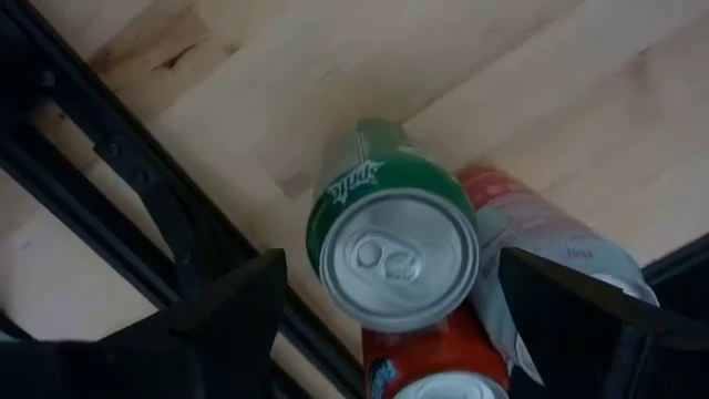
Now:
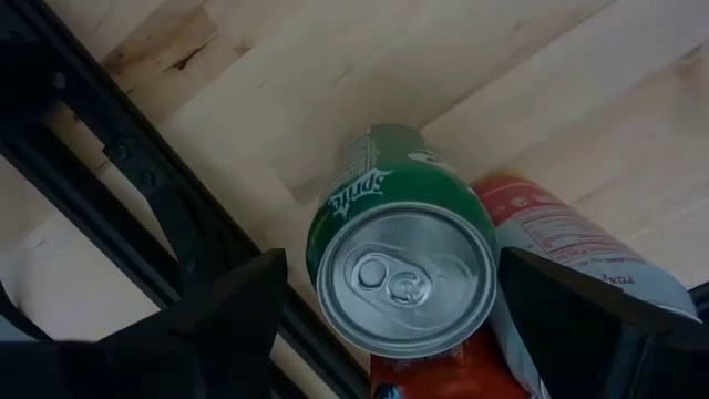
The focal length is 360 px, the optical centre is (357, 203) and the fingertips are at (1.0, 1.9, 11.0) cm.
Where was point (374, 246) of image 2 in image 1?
[371, 230]
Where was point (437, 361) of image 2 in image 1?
[424, 335]
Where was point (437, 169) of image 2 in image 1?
[423, 160]
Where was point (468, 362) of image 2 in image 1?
[452, 334]
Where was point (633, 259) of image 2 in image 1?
[592, 237]
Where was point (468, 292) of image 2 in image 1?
[453, 267]
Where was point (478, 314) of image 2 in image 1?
[462, 287]
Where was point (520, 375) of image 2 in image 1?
[498, 342]
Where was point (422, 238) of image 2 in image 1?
[413, 221]
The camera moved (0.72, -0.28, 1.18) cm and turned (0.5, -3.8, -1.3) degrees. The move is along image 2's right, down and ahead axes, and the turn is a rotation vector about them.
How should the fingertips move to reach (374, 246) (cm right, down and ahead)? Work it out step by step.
Same point in image 1: (371, 230)
Lens distortion: small
Without the rotation = (371, 230) rotated by (-0.5, 3.8, 1.3) degrees = (394, 234)
Disparity in x = 394 − 374 = 20 px
Pixels from centre = 394 − 357 = 37 px
Depth = (focal length × move right − pixels from centre × move ahead) ÷ disparity = (360 × 0.72 − 37 × 1.18) ÷ 20 = (259.2 − 43.66) ÷ 20 = 215.54 ÷ 20 = 10.8 cm
Right of the camera = (x − centre x) × depth ÷ focal length = (374 − 357) × 10.8 ÷ 360 = 0.5 cm
Down from the camera = (y − centre y) × depth ÷ focal length = (246 − 203) × 10.8 ÷ 360 = 1.3 cm
From the fingertips = (right, down, depth) − fingertips = (0.5, 1.3, 10.8) − (1.0, 1.9, 11.0) = (-0.5, -0.6, -0.2) cm
Is that point where the fingertips would close? yes
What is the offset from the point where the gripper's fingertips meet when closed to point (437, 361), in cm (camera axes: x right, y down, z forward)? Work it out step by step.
Same point in image 1: (424, 335)
Lens distortion: small
Without the rotation = (424, 335) rotated by (-0.5, 3.8, 1.3) degrees = (446, 342)
Disparity in y = 342 − 361 = -19 px
Pixels from centre = 342 − 203 = 139 px
Depth = (focal length × move down − pixels from centre × move ahead) ÷ disparity = (360 × (-0.28) − 139 × 1.18) ÷ (-19) = (-100.8 − 164.02) ÷ (-19) = -264.82 ÷ (-19) = 13.9 cm
Right of the camera = (x − centre x) × depth ÷ focal length = (437 − 357) × 13.9 ÷ 360 = 3.1 cm
Down from the camera = (y − centre y) × depth ÷ focal length = (361 − 203) × 13.9 ÷ 360 = 6.1 cm
From the fingertips = (right, down, depth) − fingertips = (3.1, 6.1, 13.9) − (1.0, 1.9, 11.0) = (2.1, 4.2, 2.9) cm
Is that point where the fingertips would close? no
